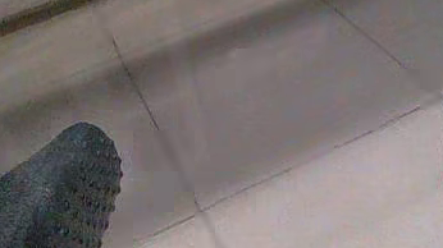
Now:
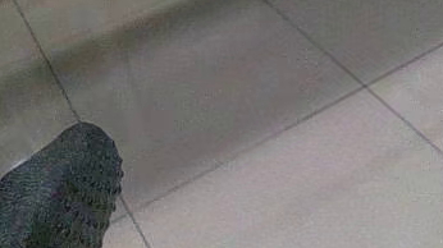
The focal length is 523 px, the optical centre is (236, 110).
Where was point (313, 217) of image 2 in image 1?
[383, 227]
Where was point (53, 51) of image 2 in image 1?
[128, 59]
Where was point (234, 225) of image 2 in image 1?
[303, 230]
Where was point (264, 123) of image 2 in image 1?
[334, 131]
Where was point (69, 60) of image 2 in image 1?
[145, 66]
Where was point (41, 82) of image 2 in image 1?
[117, 85]
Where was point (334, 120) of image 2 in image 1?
[407, 131]
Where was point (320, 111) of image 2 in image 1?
[393, 122]
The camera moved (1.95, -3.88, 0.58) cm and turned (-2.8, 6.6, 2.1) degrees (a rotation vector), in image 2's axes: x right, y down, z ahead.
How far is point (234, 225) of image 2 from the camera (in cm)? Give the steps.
In image 1: (303, 230)
Lens distortion: small
With the camera's turn undone = (303, 230) rotated by (2.8, -6.6, -2.1) degrees = (246, 201)
Parallax in y = 201 - 225 = -24 px
Pixels from centre = 201 - 110 = 91 px
Depth = (focal length * move down - pixels from centre * move ahead) / parallax = (523 * (-3.88) - 91 * 0.58) / (-24) = (-2029.24 - 52.78) / (-24) = -2082.02 / (-24) = 86.8 cm
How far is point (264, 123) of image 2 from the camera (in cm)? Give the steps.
In image 1: (334, 131)
Lens distortion: small
With the camera's turn undone = (334, 131) rotated by (2.8, -6.6, -2.1) degrees = (273, 103)
Parallax in y = 103 - 123 = -20 px
Pixels from centre = 103 - 110 = -7 px
Depth = (focal length * move down - pixels from centre * move ahead) / parallax = (523 * (-3.88) - (-7) * 0.58) / (-20) = (-2029.24 - (-4.06)) / (-20) = -2025.18 / (-20) = 101.3 cm
